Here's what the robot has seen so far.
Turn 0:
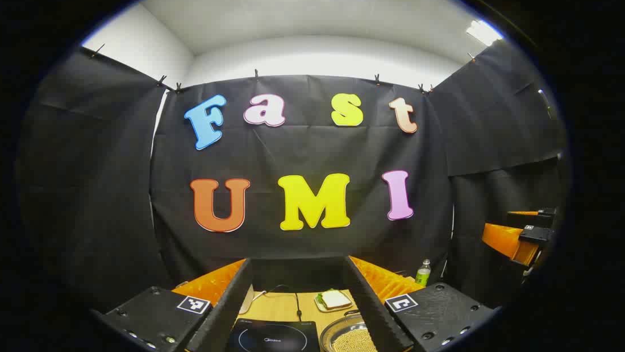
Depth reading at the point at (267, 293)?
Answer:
69.9cm
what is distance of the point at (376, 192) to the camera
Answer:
93.9cm
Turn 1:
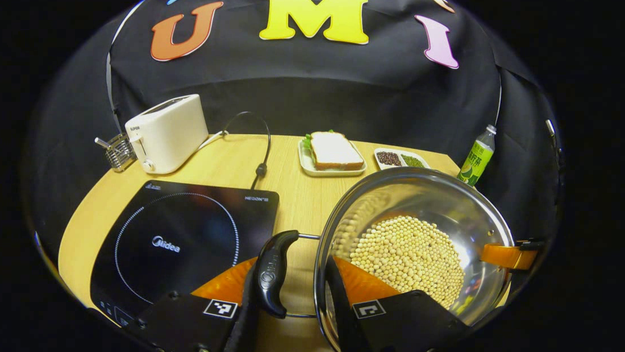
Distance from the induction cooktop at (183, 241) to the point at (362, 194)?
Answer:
22.2cm
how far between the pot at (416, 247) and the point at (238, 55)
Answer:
71.2cm
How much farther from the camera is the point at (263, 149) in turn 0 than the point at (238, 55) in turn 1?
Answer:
48.9cm
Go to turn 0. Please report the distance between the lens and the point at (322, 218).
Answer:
89.8cm
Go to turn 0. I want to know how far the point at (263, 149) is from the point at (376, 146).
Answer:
62.7cm
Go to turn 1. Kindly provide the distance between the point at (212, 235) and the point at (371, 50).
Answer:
68.6cm
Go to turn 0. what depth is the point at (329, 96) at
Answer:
101.2cm
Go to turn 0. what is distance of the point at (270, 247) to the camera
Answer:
82.0cm
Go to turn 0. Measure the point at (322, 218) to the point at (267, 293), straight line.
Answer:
52.6cm
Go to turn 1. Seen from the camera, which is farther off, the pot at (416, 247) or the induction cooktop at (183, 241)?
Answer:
the pot
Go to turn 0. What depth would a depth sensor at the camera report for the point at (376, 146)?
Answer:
98.2cm
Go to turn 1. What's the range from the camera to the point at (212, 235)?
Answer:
18.5cm
